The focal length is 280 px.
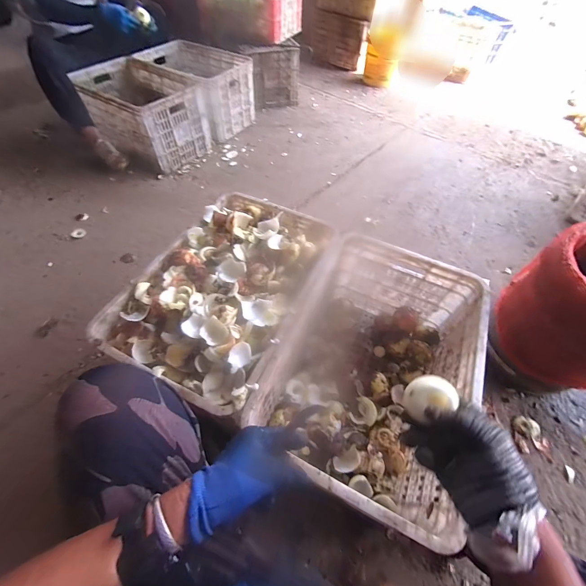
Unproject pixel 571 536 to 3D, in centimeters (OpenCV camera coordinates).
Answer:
(59.8, 52.3, 60.7)

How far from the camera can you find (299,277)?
27.43 inches

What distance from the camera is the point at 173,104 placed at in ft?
4.052

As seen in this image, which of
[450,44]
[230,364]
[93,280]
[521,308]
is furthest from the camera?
[450,44]

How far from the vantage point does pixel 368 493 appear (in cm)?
59.5

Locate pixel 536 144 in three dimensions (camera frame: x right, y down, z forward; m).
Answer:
(1.335, -0.815, 1.552)

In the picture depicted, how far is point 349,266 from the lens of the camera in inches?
29.92

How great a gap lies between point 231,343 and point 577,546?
843 millimetres

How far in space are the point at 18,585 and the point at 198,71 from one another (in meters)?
2.272

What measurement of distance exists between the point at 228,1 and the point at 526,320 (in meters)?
2.153

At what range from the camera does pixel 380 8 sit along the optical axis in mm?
1941

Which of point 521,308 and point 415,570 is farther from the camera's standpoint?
point 521,308

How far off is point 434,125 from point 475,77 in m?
0.874

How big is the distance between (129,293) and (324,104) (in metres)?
1.825

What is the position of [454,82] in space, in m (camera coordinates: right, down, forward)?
(1.177, -1.539, 2.067)

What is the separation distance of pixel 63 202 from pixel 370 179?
138.5 cm

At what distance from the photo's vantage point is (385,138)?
160.9 centimetres

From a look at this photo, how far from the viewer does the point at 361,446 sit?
631mm

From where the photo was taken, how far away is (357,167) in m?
1.412

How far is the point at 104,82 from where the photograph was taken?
1.529 metres

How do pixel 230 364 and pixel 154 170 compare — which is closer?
pixel 230 364

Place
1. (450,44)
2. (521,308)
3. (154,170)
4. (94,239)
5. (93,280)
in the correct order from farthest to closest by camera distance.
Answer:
(450,44), (154,170), (94,239), (93,280), (521,308)

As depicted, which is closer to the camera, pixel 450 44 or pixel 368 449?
pixel 368 449
